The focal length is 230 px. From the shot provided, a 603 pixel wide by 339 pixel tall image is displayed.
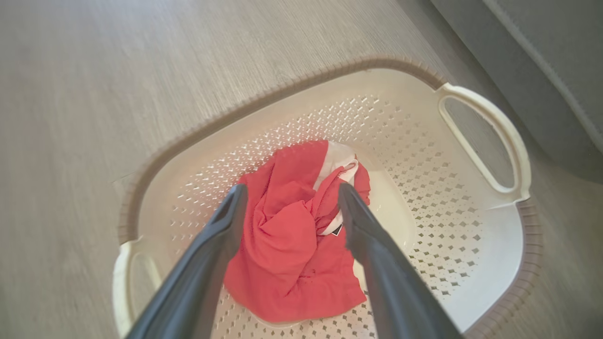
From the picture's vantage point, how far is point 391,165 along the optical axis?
306 mm

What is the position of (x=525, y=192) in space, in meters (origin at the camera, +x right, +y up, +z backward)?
(0.175, -0.023, -0.172)

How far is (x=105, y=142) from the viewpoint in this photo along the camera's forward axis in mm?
334

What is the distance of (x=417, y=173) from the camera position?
0.27m

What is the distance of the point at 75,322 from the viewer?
273 millimetres

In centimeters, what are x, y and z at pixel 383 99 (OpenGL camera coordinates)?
(8.7, 6.6, -23.8)

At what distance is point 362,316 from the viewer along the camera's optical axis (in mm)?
235

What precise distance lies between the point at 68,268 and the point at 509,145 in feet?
1.65

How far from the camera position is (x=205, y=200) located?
24.3 centimetres

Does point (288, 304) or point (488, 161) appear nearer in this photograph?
point (288, 304)

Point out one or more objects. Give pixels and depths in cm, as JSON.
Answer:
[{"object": "basket", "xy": [471, 263], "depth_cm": 20.8}, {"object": "red-and-white clothing", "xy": [282, 263], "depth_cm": 25.0}]

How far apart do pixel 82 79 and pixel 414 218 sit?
546mm

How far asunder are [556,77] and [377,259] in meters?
0.34

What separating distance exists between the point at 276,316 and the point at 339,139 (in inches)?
8.70

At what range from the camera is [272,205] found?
25.8 cm

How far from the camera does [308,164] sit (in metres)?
0.27

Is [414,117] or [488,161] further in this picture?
[488,161]

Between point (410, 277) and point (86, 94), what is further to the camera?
point (86, 94)
